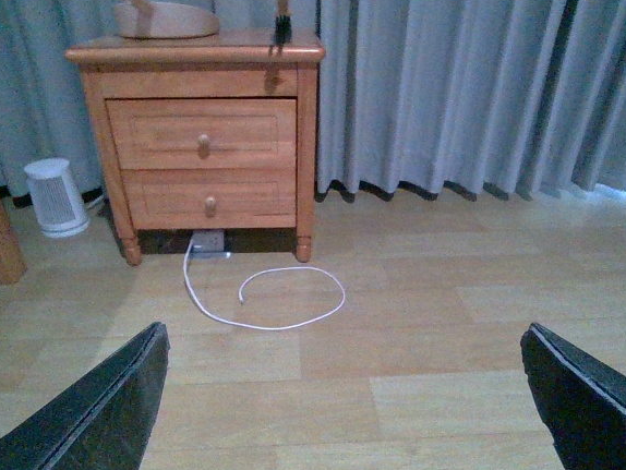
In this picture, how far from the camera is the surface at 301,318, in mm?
approximately 915 mm
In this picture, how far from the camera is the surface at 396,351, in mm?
approximately 838 mm
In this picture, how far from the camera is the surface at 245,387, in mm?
approximately 755 mm
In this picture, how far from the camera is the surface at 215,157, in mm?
approximately 941 mm
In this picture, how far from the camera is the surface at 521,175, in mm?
approximately 1335 mm
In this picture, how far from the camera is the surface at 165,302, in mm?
approximately 957 mm
